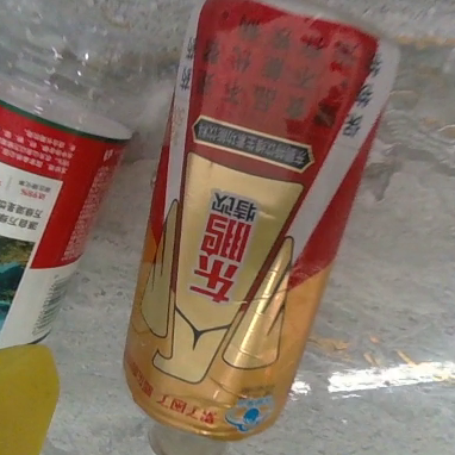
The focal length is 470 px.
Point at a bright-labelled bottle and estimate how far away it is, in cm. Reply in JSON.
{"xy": [285, 81], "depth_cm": 13.2}
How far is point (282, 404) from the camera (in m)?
0.165
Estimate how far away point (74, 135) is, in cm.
15.6
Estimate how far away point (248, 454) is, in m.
0.220
